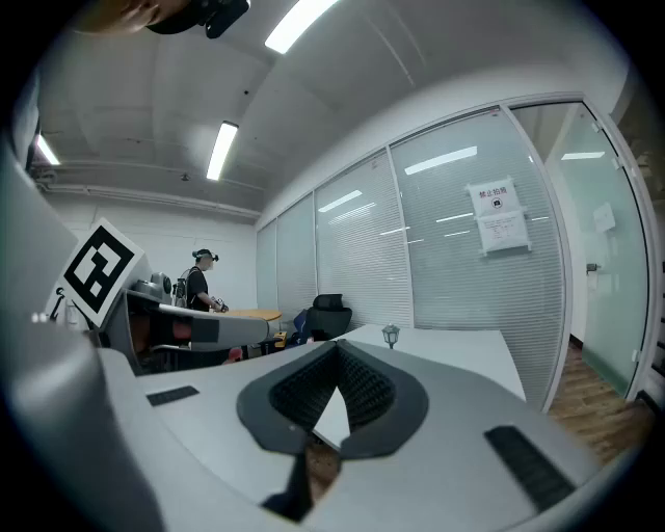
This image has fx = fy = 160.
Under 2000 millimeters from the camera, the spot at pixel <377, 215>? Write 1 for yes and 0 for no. 1
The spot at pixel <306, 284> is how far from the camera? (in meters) 2.013 meters.
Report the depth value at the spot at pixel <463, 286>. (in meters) 0.858 meters.
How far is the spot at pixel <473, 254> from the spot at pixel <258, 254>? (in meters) 3.746 meters.
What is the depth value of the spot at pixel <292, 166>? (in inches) 100.8 inches.
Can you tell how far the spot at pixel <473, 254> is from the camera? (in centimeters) 82.8 centimeters.
